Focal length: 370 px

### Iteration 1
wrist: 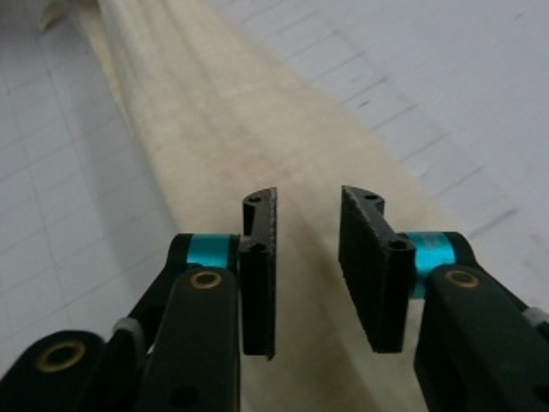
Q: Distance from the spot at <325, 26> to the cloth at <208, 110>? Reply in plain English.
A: The Euclidean distance from the cloth at <208, 110> to the spot at <325, 26> measures 0.075 m.
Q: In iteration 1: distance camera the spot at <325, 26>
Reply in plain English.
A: As far as I can tell, the spot at <325, 26> is 0.192 m from the camera.
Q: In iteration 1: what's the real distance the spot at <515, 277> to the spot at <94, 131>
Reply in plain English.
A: The actual distance between the spot at <515, 277> and the spot at <94, 131> is close to 0.191 m.

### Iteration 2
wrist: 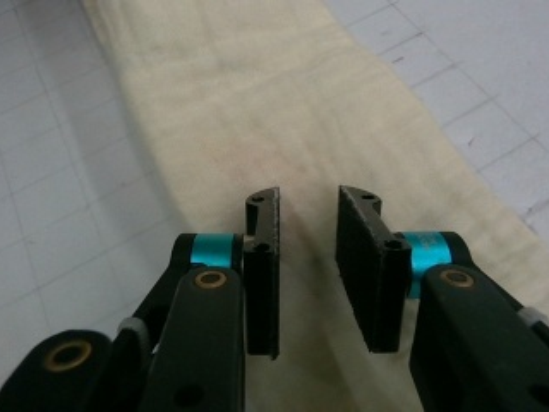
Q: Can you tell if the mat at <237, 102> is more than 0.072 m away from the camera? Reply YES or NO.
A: YES
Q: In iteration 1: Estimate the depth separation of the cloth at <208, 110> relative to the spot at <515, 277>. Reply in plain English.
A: From the viewpoint, the cloth at <208, 110> is farther than the spot at <515, 277> by approximately 0.052 m.
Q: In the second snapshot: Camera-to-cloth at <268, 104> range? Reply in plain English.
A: The depth of the cloth at <268, 104> is 0.141 m.
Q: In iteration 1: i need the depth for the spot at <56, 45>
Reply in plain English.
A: The spot at <56, 45> lies at roughly 0.219 m from the camera.
